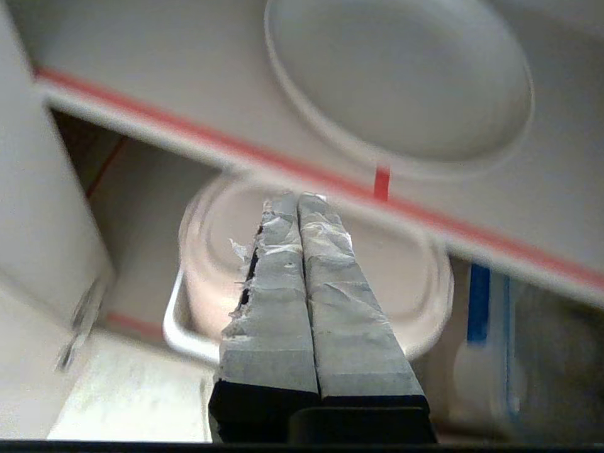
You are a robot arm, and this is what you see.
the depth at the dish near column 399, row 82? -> 12.2 inches
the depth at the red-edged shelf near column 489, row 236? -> 11.3 inches
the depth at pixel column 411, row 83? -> 12.3 inches
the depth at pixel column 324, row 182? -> 10.4 inches
